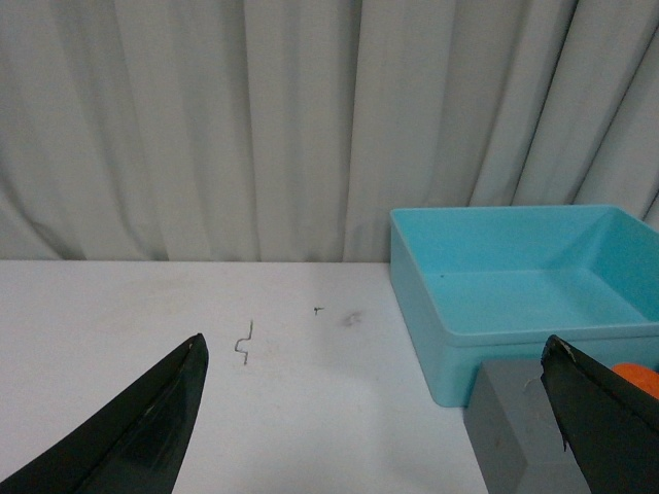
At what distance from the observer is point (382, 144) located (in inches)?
19.27

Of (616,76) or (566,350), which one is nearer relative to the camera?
(566,350)

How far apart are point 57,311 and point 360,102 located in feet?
1.476

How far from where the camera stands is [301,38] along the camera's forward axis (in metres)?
0.429

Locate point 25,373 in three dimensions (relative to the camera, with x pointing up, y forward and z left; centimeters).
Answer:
(-12.5, 42.3, 31.6)

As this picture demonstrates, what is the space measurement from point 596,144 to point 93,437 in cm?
61.3

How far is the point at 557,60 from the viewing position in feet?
1.520

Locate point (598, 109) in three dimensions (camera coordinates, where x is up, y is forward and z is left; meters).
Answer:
(0.171, 0.484, -0.321)

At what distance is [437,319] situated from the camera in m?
0.361

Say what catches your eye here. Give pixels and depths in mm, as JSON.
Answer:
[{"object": "box", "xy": [514, 300], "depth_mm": 538}, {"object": "gray cube", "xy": [510, 437], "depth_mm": 288}]

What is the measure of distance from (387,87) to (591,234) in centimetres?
36.3

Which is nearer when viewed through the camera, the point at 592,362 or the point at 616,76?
the point at 592,362

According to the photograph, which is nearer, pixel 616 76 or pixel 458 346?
pixel 458 346

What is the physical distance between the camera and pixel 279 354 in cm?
45.1

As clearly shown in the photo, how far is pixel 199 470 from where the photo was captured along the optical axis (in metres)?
0.336

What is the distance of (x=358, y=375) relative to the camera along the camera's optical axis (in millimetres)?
427

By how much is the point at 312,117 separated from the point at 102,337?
13.85 inches

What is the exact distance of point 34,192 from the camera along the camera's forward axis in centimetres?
54.0
